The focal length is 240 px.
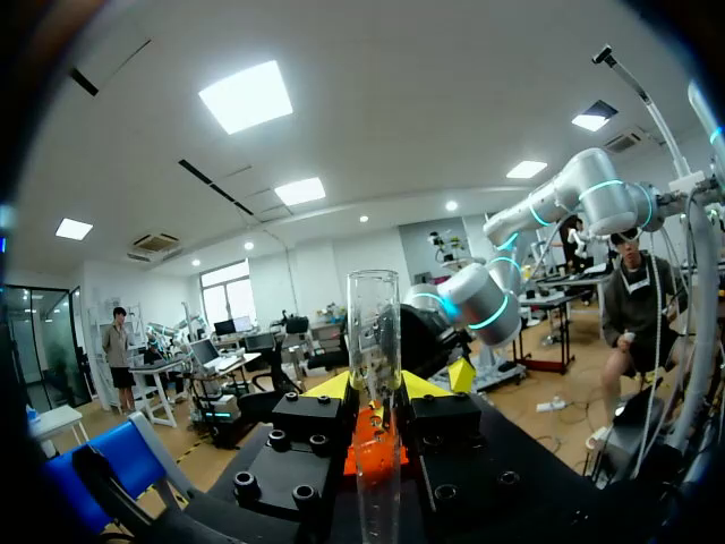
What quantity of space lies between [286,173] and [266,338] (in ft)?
12.006

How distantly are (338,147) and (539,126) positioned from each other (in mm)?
2536

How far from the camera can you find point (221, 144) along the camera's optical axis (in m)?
1.570

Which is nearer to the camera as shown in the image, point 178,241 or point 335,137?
point 335,137

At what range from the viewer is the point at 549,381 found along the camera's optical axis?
5.296 ft

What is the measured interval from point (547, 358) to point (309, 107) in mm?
3388

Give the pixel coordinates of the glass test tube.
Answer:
[374, 341]

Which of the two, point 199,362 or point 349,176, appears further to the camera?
point 349,176

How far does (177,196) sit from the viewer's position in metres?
1.964

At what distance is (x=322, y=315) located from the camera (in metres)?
4.193

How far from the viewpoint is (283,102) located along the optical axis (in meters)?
1.324

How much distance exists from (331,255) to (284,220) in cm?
157.9

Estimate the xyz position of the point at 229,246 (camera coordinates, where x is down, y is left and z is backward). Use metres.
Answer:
(-0.720, 2.789, -3.995)

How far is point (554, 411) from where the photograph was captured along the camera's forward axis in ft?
3.878

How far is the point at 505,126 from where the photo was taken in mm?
2087

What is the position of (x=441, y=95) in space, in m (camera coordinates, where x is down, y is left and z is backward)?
(-1.692, -0.600, -1.614)

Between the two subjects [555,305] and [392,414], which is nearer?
[392,414]

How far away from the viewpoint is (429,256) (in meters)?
5.392
